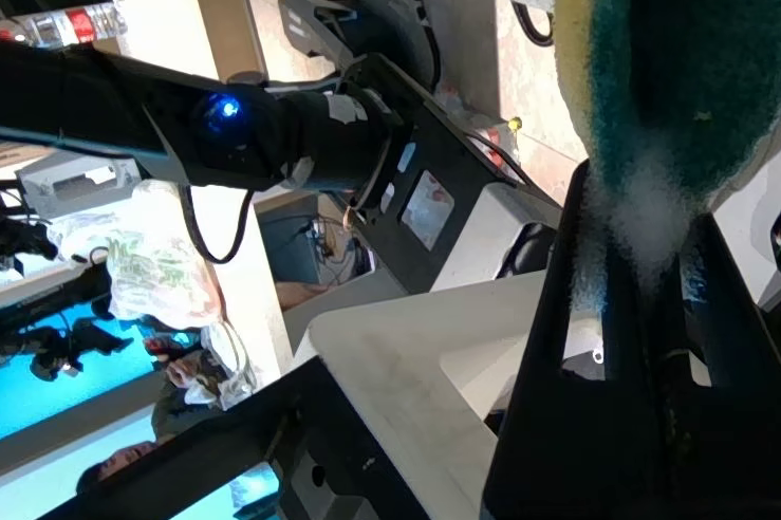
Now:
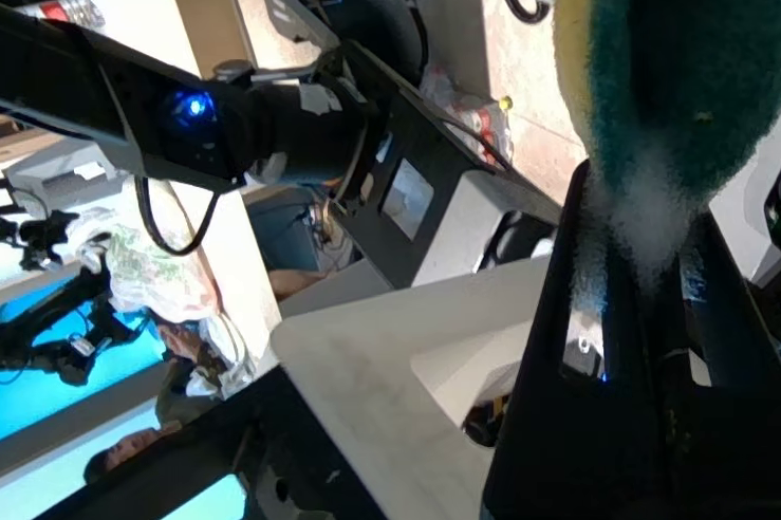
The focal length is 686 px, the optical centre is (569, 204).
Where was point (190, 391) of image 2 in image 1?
[189, 399]
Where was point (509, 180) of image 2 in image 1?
[530, 193]
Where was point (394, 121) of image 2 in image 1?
[418, 132]
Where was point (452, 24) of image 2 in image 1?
[465, 44]
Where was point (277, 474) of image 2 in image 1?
[314, 460]
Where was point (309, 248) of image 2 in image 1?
[311, 262]
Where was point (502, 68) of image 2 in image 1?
[513, 88]
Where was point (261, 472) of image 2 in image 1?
[297, 459]
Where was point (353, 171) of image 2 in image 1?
[375, 180]
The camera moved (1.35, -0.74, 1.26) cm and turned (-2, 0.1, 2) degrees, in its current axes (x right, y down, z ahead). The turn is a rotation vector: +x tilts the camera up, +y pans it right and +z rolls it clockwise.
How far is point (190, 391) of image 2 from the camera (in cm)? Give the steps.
Same point in image 1: (189, 399)
Lens distortion: small
Corrected for the turn = (189, 399) rotated by (2, -0.1, -2) degrees = (198, 387)
Disparity in x = 198 - 190 = 8 px, too small to triangulate
Estimated depth: about 175.3 cm
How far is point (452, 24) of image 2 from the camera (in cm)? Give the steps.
Same point in image 1: (465, 44)
Lens distortion: small
Corrected for the turn = (465, 44) rotated by (2, -0.1, -2) degrees = (457, 22)
Disparity in x = 457 - 452 = 5 px, too small to triangulate
Estimated depth: about 198.1 cm
